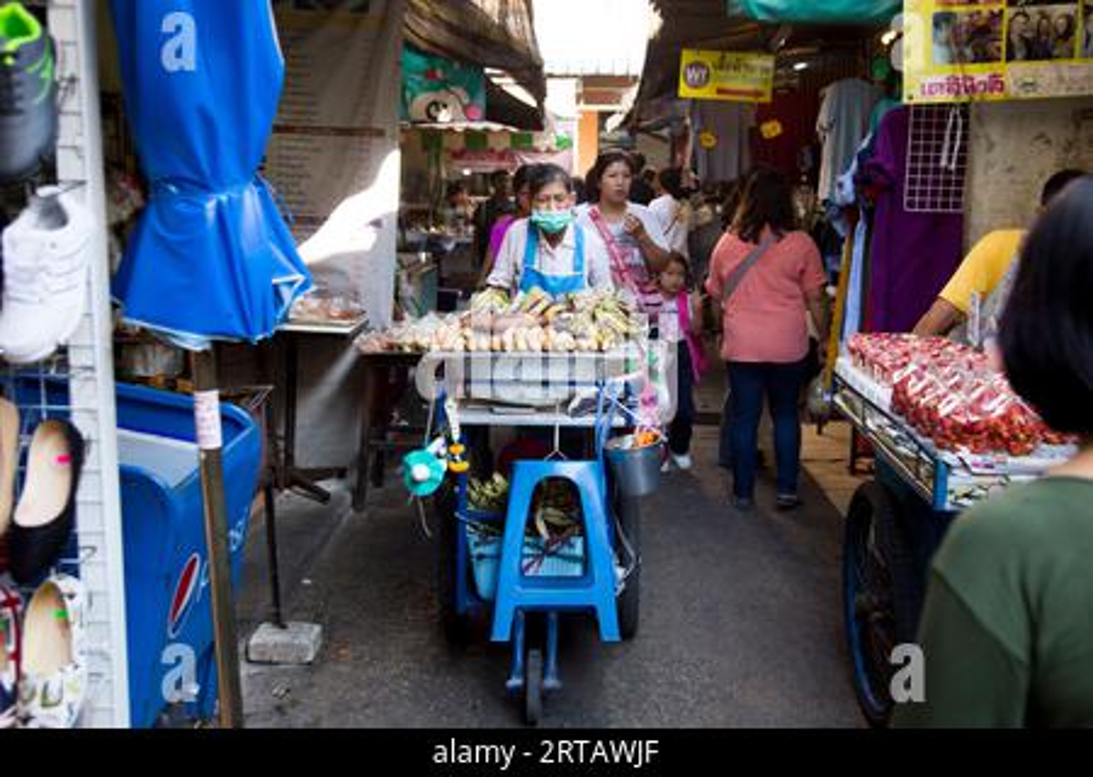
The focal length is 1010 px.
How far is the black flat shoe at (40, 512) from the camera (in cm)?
233.4
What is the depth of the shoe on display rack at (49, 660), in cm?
239.6
